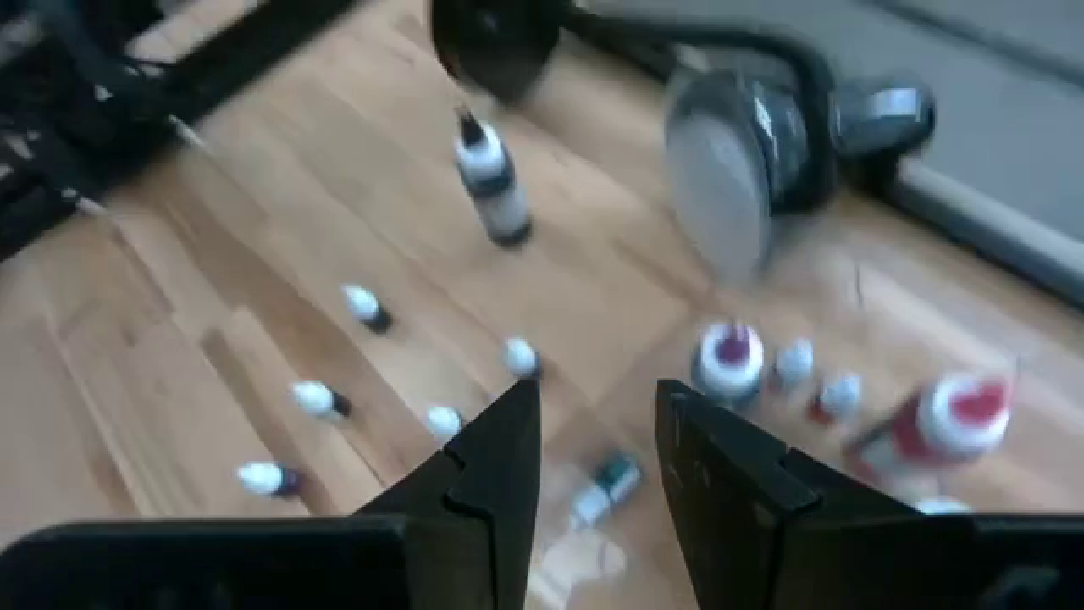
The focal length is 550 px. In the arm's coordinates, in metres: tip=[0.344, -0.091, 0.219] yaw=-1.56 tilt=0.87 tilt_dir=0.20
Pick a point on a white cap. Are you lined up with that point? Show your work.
White cap: pixel (261, 475)
Spot straight below the gripper: (658, 527)
Offset right in the picture: about -0.226 m
Offset up in the picture: about 0.027 m
Picture right, in the arm's axes = (cos(yaw), sin(yaw)) = (cos(-1.56), sin(-1.56)) = (0.011, -1.000)
Picture up, in the arm's axes = (-sin(yaw), cos(yaw)) = (1.000, 0.011)
Move = offset right * picture right + offset up * picture up = -0.226 * (0.011, -1.000) + 0.027 * (1.000, 0.011) = (0.025, 0.226) m
Goal = tip + move = (0.344, -0.091) + (0.025, 0.226) = (0.369, 0.135) m
Distance to move = sqrt(0.025^2 + 0.226^2) = 0.227 m
Lined up (within 0.02 m)? 0.227 >= 0.02, so no
